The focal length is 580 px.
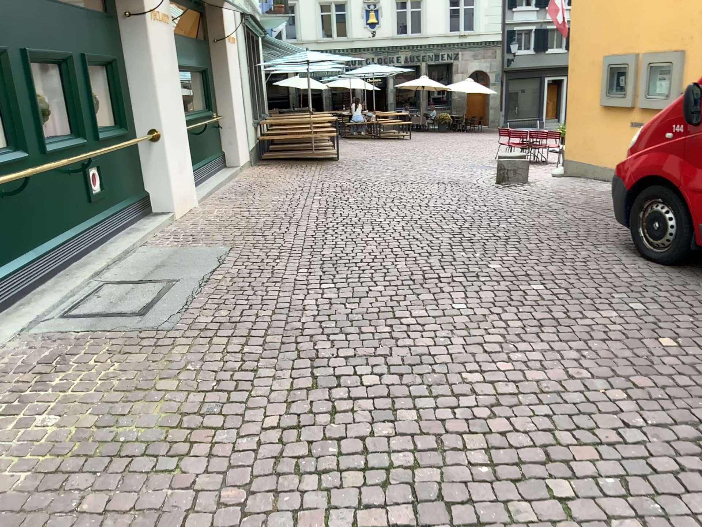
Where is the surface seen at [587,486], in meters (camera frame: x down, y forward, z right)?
(0.83, 2.17, 0.90)

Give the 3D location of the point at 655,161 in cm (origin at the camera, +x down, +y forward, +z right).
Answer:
(-79, 452, 240)

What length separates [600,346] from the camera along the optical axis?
3.28m

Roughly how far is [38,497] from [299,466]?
99 centimetres

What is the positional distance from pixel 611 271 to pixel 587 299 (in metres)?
0.70

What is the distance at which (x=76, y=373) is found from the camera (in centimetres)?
314

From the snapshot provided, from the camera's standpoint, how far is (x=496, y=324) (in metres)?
3.63

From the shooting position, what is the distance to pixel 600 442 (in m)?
2.42

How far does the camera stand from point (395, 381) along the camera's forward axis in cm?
299

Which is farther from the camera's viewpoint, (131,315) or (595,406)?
(131,315)

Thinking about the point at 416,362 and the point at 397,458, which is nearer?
the point at 397,458

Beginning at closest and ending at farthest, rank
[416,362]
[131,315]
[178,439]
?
[178,439], [416,362], [131,315]

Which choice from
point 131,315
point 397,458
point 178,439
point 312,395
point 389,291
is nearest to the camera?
point 397,458

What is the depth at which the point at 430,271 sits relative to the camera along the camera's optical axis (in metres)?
4.65

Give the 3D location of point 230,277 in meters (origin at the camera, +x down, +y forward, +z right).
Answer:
(0.11, 4.67, -0.92)

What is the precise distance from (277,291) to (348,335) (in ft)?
3.20

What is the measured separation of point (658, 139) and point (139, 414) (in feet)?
13.7

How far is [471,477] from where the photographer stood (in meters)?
2.24

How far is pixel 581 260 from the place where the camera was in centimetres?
479

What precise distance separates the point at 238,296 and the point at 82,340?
1.11 meters

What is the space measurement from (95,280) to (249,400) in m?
2.41

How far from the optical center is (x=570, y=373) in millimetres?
2984
